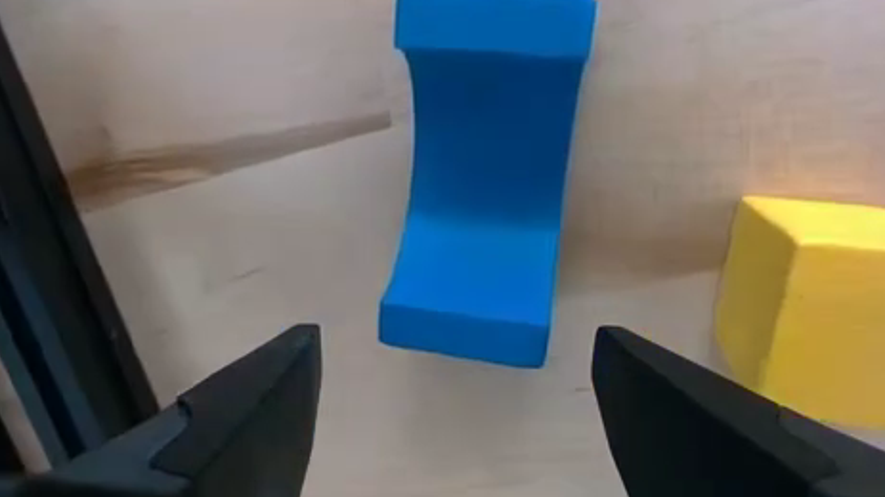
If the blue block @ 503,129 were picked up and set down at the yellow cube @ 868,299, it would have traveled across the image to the right.
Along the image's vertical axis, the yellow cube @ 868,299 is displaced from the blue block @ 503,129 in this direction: down.
